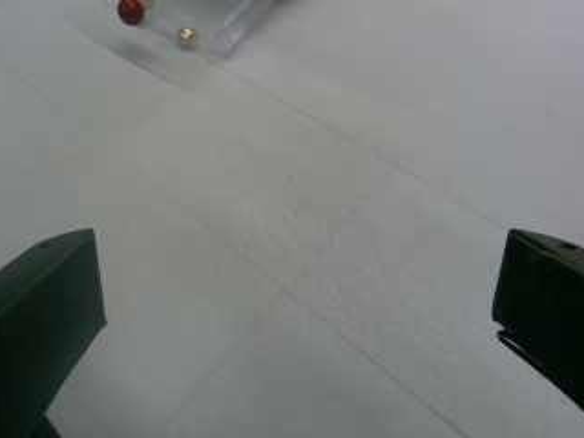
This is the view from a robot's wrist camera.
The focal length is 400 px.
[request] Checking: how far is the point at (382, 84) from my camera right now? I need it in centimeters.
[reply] Looks like 24.9 centimeters.
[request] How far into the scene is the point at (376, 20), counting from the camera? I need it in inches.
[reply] That's 11.0 inches.
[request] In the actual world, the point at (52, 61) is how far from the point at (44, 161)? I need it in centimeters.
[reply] The distance is about 9.3 centimeters.
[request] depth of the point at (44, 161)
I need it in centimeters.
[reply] Looks like 22.7 centimeters.
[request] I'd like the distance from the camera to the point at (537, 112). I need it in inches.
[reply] Approximately 9.3 inches.
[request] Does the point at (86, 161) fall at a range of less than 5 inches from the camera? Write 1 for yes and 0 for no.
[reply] 0
